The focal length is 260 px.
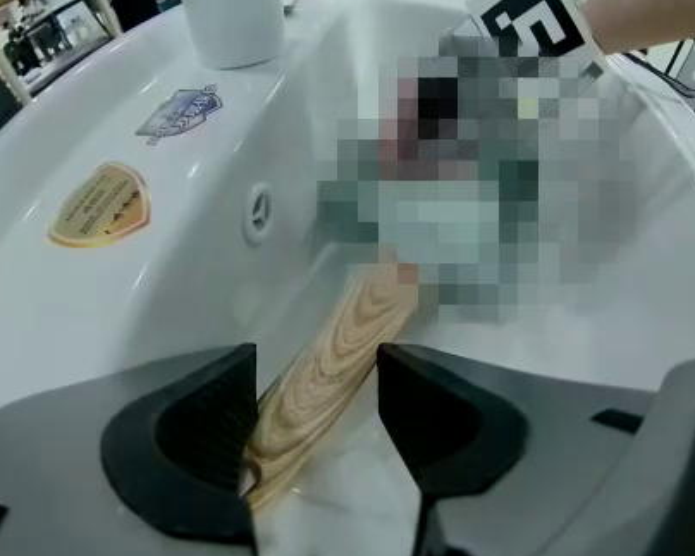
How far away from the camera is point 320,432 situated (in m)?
0.092

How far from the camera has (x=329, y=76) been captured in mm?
151

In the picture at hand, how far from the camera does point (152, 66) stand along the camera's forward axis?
8.8cm

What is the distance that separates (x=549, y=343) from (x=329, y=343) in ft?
0.634

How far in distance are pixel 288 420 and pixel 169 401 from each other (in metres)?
0.048

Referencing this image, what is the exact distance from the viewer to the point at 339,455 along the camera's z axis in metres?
0.155

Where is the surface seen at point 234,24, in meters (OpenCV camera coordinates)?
(-0.051, -0.115, 0.077)

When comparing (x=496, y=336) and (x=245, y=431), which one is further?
(x=496, y=336)

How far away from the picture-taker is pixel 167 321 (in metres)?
0.069

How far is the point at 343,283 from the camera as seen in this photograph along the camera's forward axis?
0.193 meters

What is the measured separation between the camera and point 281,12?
0.088 metres

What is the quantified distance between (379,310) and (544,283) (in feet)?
0.604

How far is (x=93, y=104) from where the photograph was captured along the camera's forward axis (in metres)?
0.070

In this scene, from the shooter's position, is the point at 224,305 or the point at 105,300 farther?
the point at 224,305

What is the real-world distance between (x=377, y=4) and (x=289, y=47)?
7.30 inches

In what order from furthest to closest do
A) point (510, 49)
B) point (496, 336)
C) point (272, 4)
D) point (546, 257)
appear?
point (546, 257) > point (496, 336) > point (510, 49) > point (272, 4)

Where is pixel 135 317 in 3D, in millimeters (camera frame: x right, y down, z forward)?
(-56, 13, 58)

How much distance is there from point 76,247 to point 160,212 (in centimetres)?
3.1

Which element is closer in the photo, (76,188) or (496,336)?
(76,188)

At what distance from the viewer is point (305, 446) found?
88 millimetres

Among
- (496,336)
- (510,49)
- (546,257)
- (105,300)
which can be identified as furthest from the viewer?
(546,257)

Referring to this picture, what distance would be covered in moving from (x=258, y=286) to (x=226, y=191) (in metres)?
0.052

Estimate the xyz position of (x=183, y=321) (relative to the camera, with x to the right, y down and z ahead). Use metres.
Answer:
(-0.052, 0.016, 0.075)
